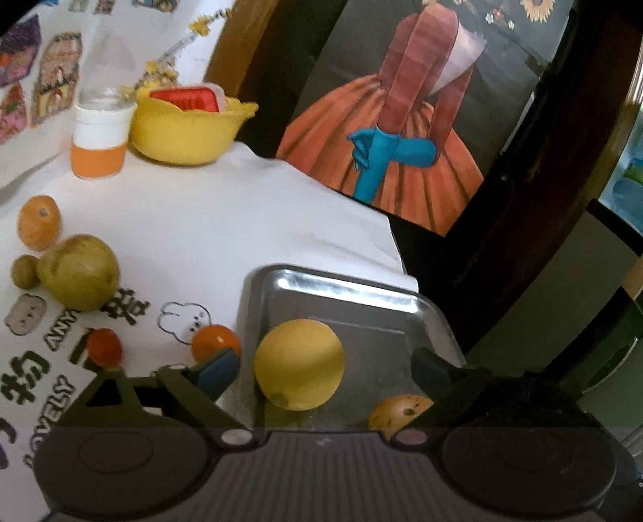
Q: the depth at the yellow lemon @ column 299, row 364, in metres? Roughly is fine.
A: 0.16 m
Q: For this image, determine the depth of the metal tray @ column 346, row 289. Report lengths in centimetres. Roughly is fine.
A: 30 cm
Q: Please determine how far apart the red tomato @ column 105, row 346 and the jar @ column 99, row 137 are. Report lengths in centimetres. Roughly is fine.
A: 26 cm
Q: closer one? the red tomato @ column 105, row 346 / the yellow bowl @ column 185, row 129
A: the red tomato
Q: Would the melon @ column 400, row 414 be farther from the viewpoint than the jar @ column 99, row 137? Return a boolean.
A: false
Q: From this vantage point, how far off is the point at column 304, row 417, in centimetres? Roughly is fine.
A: 18 cm
